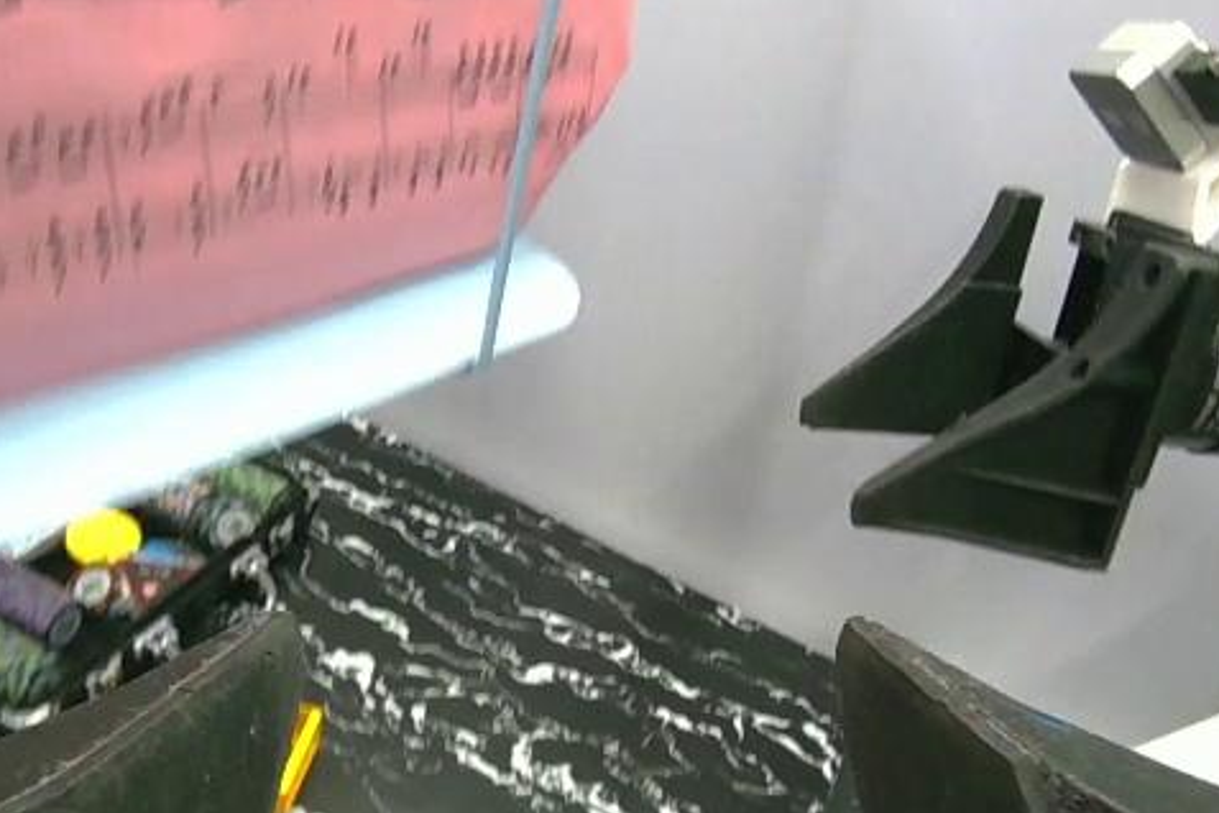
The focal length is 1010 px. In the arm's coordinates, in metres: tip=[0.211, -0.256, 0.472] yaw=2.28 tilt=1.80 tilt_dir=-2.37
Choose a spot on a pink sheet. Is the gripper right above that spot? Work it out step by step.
Pink sheet: pixel (100, 131)
Going straight down, the gripper lands: below the image
Error right in the image ≈ -0.087 m
Error up in the image ≈ 0.052 m
Image right, in the arm's axes = (cos(yaw), sin(yaw)) = (cos(2.28), sin(2.28)) = (-0.651, 0.759)
Image up, in the arm's axes = (-sin(yaw), cos(yaw)) = (-0.759, -0.651)
Move = error right * image right + error up * image up = -0.087 * (-0.651, 0.759) + 0.052 * (-0.759, -0.651) = (0.017, -0.100) m
New position = tip + move = (0.211, -0.256) + (0.017, -0.100) = (0.228, -0.356) m
Distance to move = sqrt(0.017^2 + (-0.100)^2) = 0.101 m
Lined up (within 0.02 m)? 0.101 >= 0.02, so no
